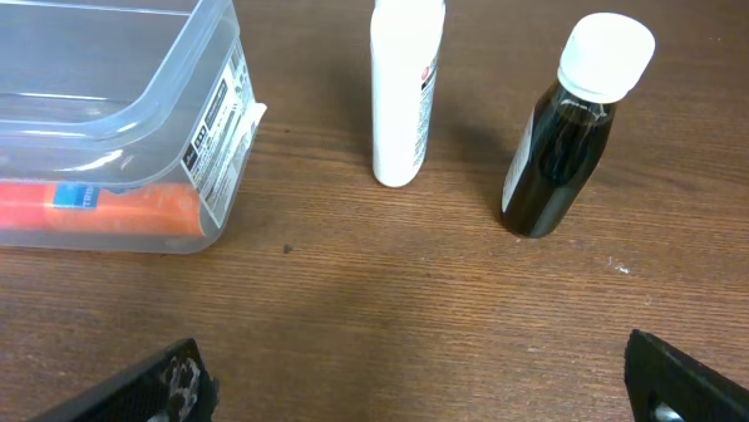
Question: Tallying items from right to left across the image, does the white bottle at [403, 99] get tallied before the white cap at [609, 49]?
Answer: No.

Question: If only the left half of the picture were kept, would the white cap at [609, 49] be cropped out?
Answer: Yes.

